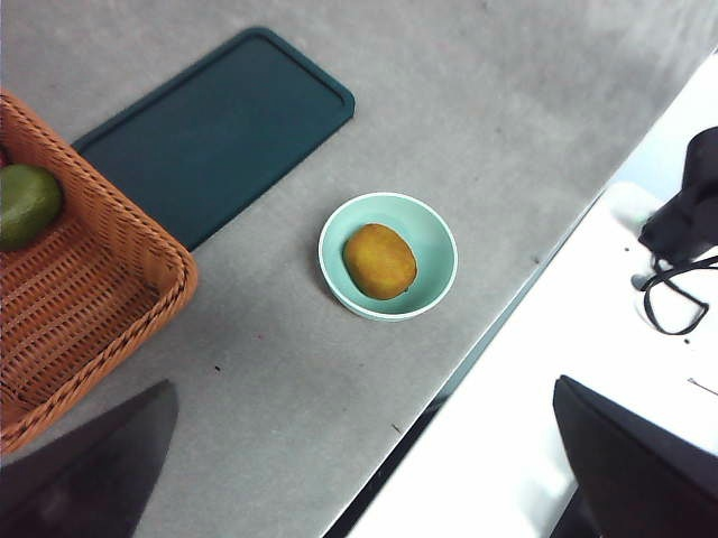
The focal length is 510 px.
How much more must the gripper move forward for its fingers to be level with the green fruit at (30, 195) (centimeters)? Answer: Only counting the approach direction, the green fruit at (30, 195) is forward of the fingertip plane by 29.9 cm.
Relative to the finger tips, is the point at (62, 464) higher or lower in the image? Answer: In the image, the point at (62, 464) appears lower than the finger tips.
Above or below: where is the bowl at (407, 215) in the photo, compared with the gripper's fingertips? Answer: The bowl at (407, 215) appears above the gripper's fingertips in the photo.
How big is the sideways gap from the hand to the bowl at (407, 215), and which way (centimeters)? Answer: With respect to the gripper tips, the lateral displacement of the bowl at (407, 215) is 3.6 cm right.
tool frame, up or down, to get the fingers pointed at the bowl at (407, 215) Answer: In the gripper's own frame, pointing straight at the bowl at (407, 215) requires the gripper to move down.
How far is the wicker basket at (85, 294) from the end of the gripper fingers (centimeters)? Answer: From the end effector fingertips to the wicker basket it is 38.6 cm.
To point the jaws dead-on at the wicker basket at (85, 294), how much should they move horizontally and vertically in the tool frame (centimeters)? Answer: The sideways and vertical offset from the gripper's axis to the wicker basket at (85, 294) is 23.7 cm left and 9.8 cm down.
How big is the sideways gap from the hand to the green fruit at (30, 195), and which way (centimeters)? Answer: Centering the tool tip on the green fruit at (30, 195) calls for a sideways translation of 27.1 cm left.
